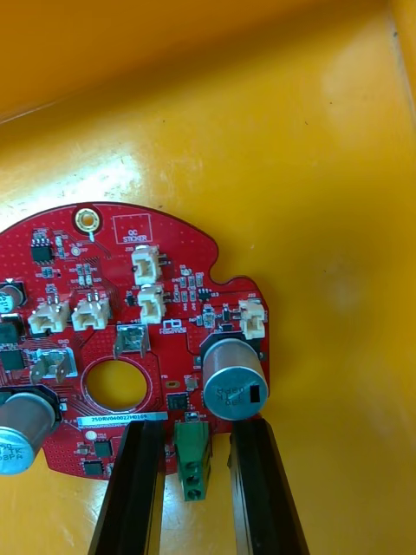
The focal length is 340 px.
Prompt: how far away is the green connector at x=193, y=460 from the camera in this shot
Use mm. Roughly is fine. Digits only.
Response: 94

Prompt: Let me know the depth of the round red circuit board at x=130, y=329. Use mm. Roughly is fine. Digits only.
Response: 94

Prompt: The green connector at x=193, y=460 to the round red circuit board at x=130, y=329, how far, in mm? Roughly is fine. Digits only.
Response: 40

